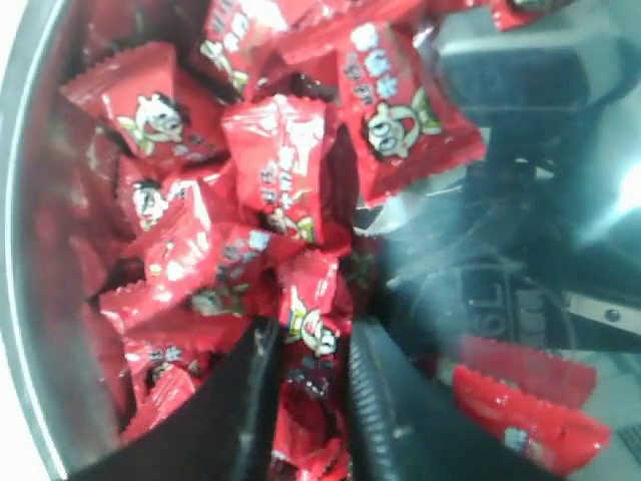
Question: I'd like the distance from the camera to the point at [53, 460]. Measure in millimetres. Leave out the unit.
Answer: 138

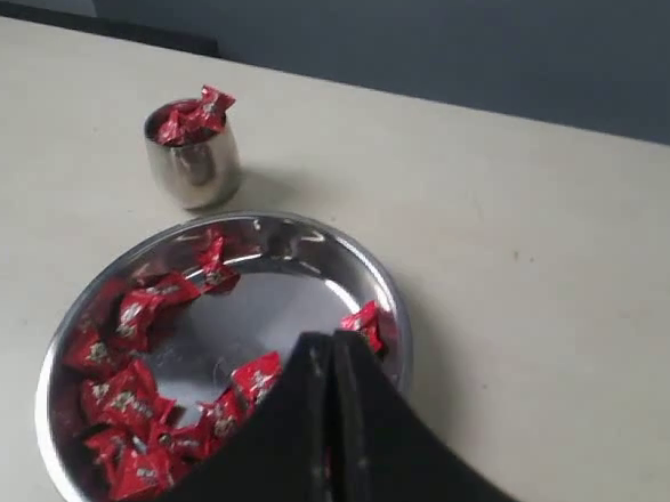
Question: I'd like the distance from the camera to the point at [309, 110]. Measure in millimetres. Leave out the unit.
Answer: 584

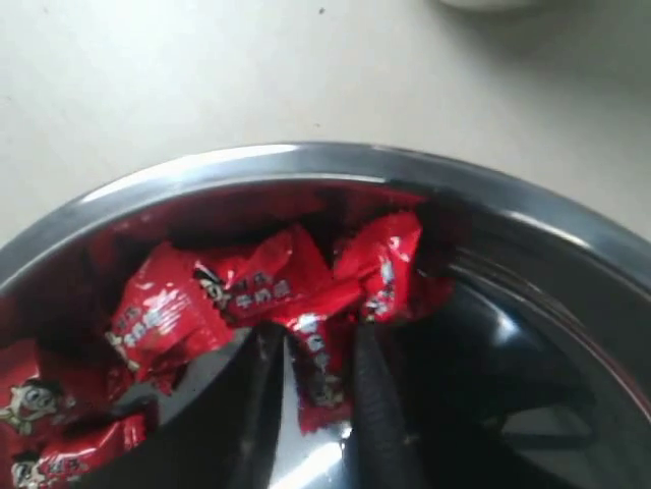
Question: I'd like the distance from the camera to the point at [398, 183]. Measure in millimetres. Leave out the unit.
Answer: 97

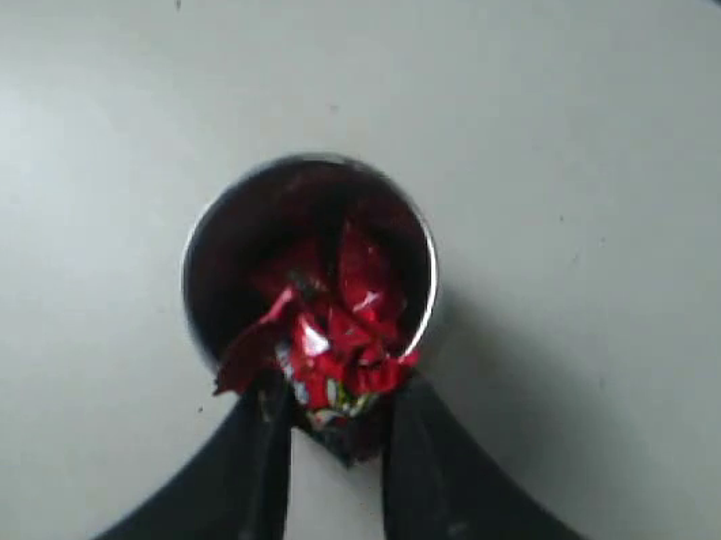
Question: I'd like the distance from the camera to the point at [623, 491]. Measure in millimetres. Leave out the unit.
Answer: 221

